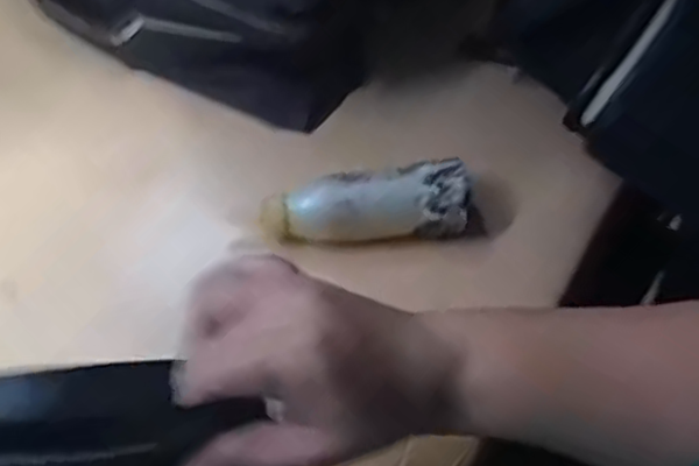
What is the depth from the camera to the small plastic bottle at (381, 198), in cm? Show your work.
Edge pixels: (261, 217), (472, 196)
True size parallel to the image plane ≈ 13.3 cm
Size in pixels = √((472 - 261)² + (217 - 196)²) = 212 px
Focal length ≈ 810 px
Depth = focal length · true size / size in pixels = 810 · 13.3 / 212 = 50.8 cm
